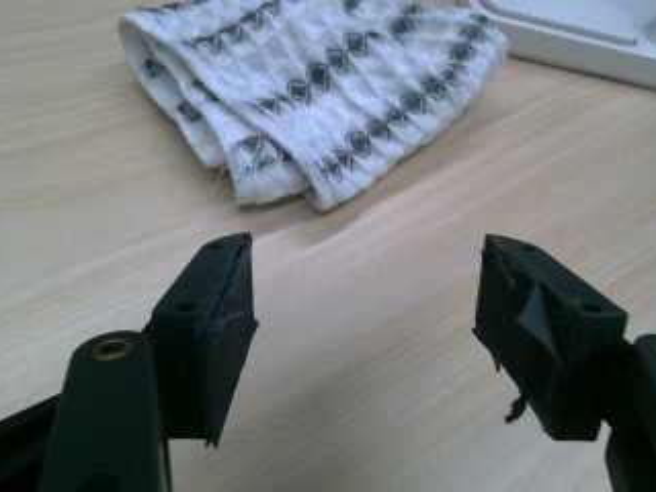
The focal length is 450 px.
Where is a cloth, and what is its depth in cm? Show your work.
Location: (306, 87)
Endpoints: (160, 105), (468, 105)
Apparent size = 468 − 160 = 308 px
Physical size ≈ 12.7 cm
Depth = focal length × physical size / apparent size = 450 × 12.7 / 308 = 18.6 cm
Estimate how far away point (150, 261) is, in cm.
14.9
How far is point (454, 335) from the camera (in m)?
0.15
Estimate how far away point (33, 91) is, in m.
0.19
